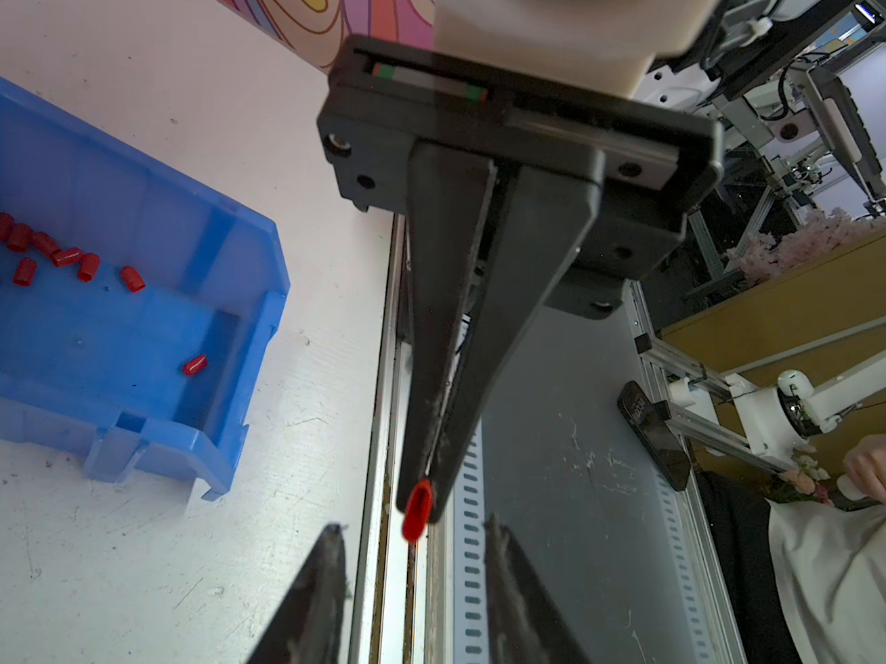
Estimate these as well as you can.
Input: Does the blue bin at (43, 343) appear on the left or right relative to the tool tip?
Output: left
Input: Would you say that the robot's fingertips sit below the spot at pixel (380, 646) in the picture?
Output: no
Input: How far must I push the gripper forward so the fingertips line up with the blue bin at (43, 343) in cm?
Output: 19.0
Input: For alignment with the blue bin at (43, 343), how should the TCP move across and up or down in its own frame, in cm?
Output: left 24.3; down 7.4
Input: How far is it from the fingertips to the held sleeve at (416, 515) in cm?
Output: 1.0
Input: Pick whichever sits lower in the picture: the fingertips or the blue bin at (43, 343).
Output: the fingertips
